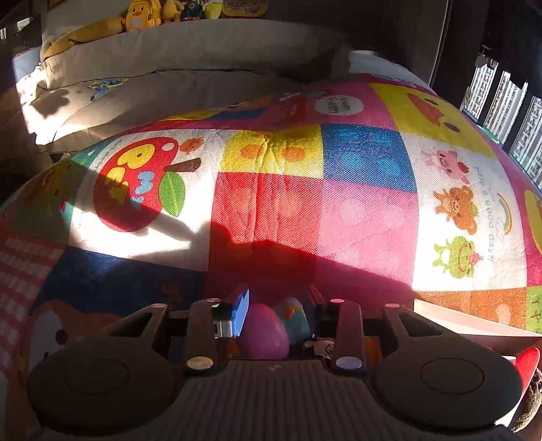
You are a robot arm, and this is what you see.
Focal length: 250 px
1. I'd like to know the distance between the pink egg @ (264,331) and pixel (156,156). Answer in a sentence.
Between the pink egg @ (264,331) and pixel (156,156), the distance is 21.8 centimeters.
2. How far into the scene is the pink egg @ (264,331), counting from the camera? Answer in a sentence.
Measured from the camera, the pink egg @ (264,331) is 17.4 centimeters away.
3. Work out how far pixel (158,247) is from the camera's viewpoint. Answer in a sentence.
From the lens, pixel (158,247) is about 23.6 centimeters away.
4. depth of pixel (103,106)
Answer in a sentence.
Measured from the camera, pixel (103,106) is 76.0 centimeters away.
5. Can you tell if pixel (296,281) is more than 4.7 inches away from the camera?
yes
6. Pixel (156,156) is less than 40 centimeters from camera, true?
yes
